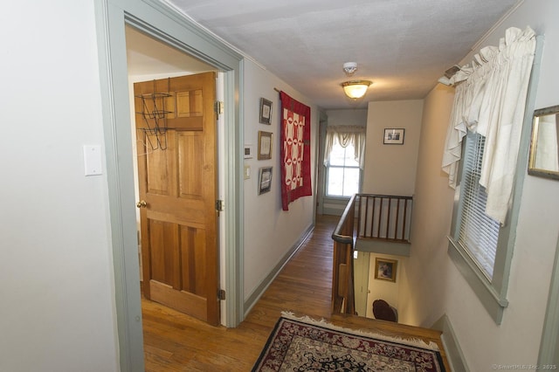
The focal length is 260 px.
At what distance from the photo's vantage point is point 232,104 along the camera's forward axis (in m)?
2.08

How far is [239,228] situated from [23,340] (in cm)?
150

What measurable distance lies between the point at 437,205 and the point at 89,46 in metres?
3.09

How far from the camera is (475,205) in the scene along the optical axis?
1900mm

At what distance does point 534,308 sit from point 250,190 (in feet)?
6.58

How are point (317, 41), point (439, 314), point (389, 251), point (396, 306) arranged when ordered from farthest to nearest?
1. point (396, 306)
2. point (389, 251)
3. point (439, 314)
4. point (317, 41)

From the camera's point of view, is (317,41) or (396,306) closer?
(317,41)

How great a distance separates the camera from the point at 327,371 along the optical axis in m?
1.86

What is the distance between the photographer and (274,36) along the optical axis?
1819mm

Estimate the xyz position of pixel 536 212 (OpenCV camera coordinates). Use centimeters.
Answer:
(109, 11, 110)

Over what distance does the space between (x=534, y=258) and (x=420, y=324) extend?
2597 mm

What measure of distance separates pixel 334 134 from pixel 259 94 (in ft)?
12.8

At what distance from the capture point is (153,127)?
2391mm

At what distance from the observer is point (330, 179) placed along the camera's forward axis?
6.60 m

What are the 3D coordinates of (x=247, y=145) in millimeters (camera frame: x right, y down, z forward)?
(-291, -371, 2379)

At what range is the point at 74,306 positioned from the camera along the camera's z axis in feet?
3.50

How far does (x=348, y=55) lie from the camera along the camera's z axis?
2172 mm

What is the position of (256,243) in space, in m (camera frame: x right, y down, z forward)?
(-0.24, 0.59, 2.71)

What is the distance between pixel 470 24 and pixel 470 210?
49.7 inches

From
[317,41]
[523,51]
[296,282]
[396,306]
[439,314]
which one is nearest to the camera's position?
[523,51]

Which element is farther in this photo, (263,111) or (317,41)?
(263,111)

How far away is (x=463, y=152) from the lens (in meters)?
2.03

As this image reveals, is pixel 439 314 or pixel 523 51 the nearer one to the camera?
pixel 523 51
